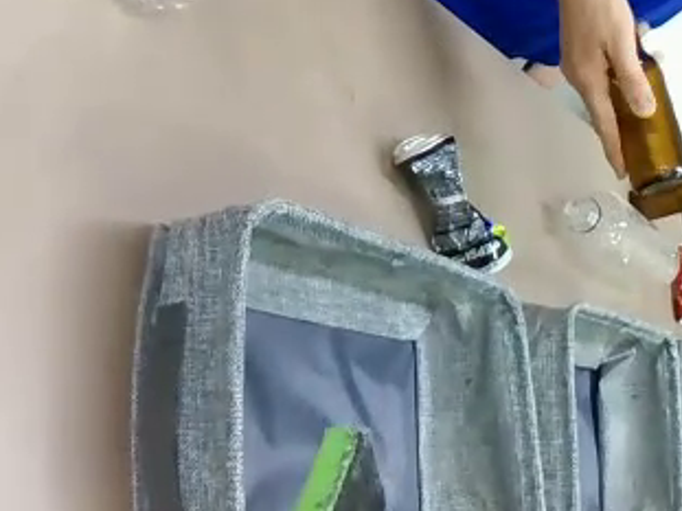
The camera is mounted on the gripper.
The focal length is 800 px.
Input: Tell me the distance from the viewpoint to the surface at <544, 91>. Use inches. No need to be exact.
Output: 37 in.
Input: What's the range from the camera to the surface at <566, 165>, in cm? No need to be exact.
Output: 93 cm.
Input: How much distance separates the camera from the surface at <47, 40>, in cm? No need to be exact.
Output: 41 cm.
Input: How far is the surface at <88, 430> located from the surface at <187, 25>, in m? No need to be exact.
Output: 0.26 m.
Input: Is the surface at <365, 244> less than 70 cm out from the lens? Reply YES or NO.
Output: YES.
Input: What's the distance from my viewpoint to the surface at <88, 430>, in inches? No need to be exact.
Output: 15 in.
